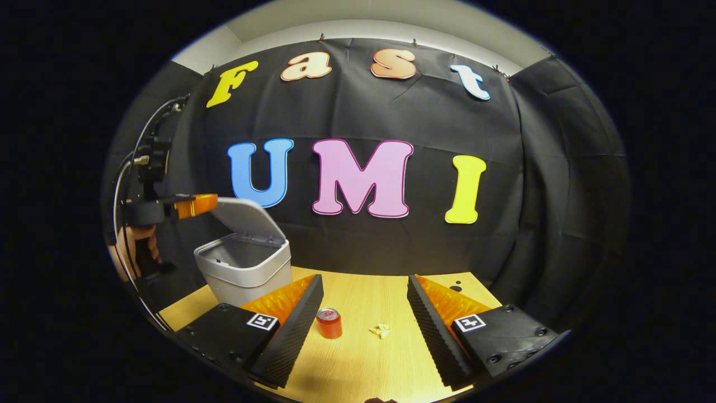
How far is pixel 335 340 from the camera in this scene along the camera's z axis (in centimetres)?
36.0

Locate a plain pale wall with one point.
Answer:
(381, 19)

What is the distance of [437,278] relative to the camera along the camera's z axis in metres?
0.712

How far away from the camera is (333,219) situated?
0.658 metres

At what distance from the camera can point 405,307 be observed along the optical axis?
527mm

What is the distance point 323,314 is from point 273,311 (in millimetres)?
356

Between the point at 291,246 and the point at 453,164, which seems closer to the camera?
the point at 453,164

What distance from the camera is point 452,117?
57.8 cm

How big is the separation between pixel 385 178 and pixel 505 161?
0.593 meters

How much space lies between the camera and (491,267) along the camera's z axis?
0.706 metres

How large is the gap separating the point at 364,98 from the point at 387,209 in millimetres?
502

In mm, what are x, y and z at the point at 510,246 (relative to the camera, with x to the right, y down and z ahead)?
(786, 238, 668)

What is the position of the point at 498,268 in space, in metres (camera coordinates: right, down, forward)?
(0.750, 0.387, 0.703)

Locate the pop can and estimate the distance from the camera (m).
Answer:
[329,323], 0.337 m

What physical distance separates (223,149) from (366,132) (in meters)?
0.612

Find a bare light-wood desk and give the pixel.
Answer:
(363, 358)

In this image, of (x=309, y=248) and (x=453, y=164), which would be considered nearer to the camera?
(x=453, y=164)

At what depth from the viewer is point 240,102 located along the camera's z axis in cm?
52.7

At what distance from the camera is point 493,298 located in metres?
0.494
